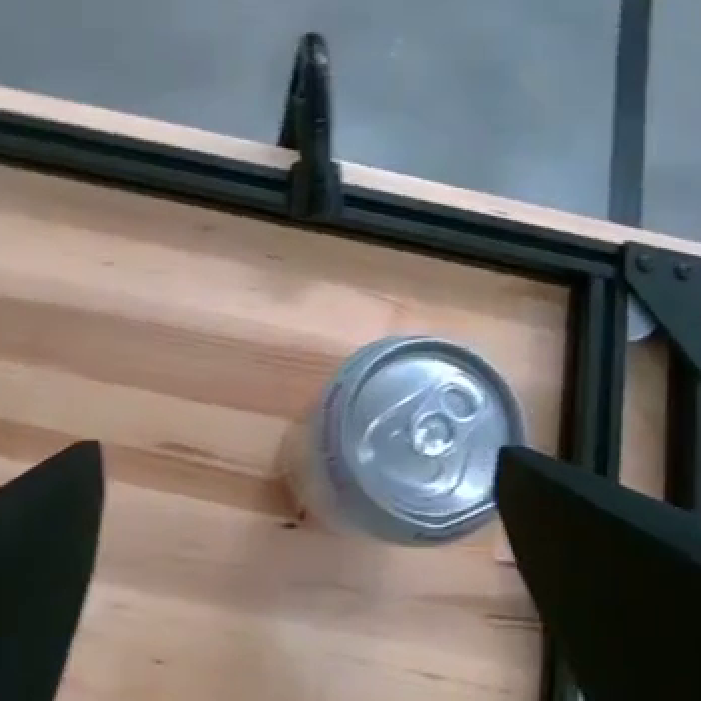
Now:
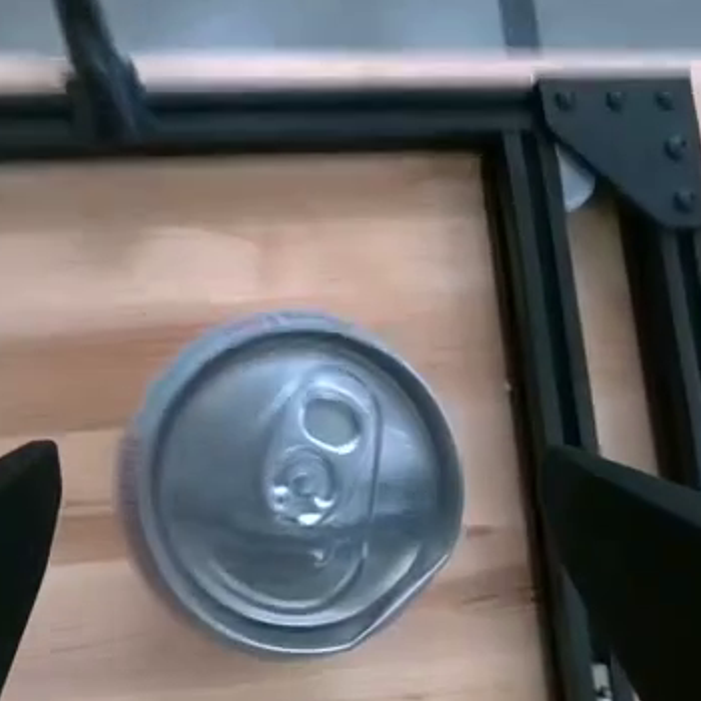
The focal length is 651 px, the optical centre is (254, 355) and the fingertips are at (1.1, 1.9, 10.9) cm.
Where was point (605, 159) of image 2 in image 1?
[665, 313]
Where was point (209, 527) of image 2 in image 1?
[374, 441]
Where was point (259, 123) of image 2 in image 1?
[416, 227]
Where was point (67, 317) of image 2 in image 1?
[246, 327]
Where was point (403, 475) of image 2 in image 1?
[491, 444]
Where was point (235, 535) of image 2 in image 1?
[388, 449]
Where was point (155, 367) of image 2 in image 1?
[299, 377]
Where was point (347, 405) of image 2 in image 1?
[469, 397]
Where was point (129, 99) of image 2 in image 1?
[335, 190]
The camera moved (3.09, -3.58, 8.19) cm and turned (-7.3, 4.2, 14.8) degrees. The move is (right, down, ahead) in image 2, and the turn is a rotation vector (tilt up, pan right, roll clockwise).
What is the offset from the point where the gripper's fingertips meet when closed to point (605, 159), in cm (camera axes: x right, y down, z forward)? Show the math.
In image 1: (665, 313)
Lens distortion: small
With the camera's turn undone = (665, 313) rotated by (7.3, -4.2, -14.8) degrees = (577, 136)
Parallax in x = 577 − 605 = -28 px
Pixels from centre = 577 − 254 = 323 px
Depth = (focal length × move right − pixels from centre × move ahead) ÷ parallax = (651 × 3.09 − 323 × 8.19) ÷ (-28) = (2011.59 − 2645.37) ÷ (-28) = -633.78 ÷ (-28) = 22.6 cm
Right of the camera ≈ 12.3 cm
Down from the camera ≈ -6.9 cm
Offset = (right, down, depth) − fingertips = (12.3, -6.9, 22.6) − (1.1, 1.9, 10.9) = (11.2, -8.8, 11.7) cm
Would closing now pinch that exact spot? no
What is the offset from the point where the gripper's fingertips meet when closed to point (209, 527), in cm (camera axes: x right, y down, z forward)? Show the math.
In image 1: (374, 441)
Lens distortion: small
With the camera's turn undone = (374, 441) rotated by (7.3, -4.2, -14.8) degrees = (332, 331)
Parallax in y = 331 − 527 = -196 px
Pixels from centre = 331 − 355 = -24 px
Depth = (focal length × move down − pixels from centre × move ahead) ÷ parallax = (651 × (-3.58) − (-24) × 8.19) ÷ (-196) = (-2330.58 − (-196.56)) ÷ (-196) = -2134.02 ÷ (-196) = 10.9 cm
Right of the camera = (x − centre x) × depth ÷ focal length = (209 − 254) × 10.9 ÷ 651 = -0.8 cm
Down from the camera = (y − centre y) × depth ÷ focal length = (527 − 355) × 10.9 ÷ 651 = 2.9 cm
Offset = (right, down, depth) − fingertips = (-0.8, 2.9, 10.9) − (1.1, 1.9, 10.9) = (-1.9, 1.0, 0.0) cm
Would closing now pinch that exact spot? yes
